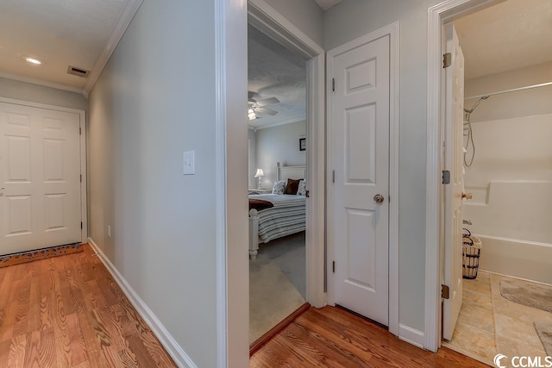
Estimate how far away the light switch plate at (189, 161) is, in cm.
111.6
